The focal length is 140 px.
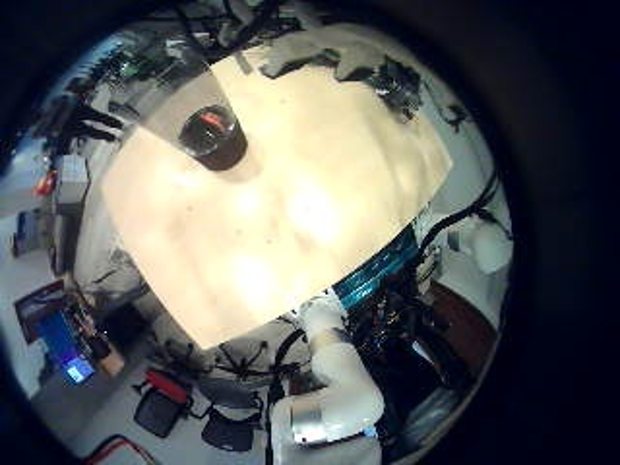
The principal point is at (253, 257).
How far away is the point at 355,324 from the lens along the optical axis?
1.393ft

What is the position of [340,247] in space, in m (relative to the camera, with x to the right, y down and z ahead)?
(0.198, -0.024, 0.299)

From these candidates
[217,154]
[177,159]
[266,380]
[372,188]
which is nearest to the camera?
[217,154]

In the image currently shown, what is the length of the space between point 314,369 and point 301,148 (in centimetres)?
46.2

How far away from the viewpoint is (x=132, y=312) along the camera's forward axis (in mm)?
1447

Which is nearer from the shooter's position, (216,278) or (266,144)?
(266,144)

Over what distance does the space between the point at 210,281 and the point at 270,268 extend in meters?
0.161

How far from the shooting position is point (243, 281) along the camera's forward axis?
0.354 metres

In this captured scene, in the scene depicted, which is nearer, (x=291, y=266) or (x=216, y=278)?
(x=291, y=266)

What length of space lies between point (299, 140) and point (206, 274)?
39.5cm

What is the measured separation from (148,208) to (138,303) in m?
1.696

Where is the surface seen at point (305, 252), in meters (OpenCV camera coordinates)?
(0.117, -0.010, 0.315)

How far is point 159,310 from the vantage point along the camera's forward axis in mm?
1390

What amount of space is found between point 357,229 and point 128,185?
669 millimetres

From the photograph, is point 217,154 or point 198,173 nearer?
point 217,154

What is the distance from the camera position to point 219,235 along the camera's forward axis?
337 millimetres

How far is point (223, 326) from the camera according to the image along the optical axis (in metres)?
0.396

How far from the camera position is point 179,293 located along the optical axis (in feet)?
1.294

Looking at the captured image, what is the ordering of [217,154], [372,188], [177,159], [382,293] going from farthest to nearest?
[382,293] > [177,159] > [372,188] > [217,154]

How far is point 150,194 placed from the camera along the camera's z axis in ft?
1.120

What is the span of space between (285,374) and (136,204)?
1932 mm

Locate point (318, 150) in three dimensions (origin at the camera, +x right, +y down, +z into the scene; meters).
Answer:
(0.146, -0.239, 0.258)

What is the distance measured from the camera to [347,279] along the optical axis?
1.202 ft
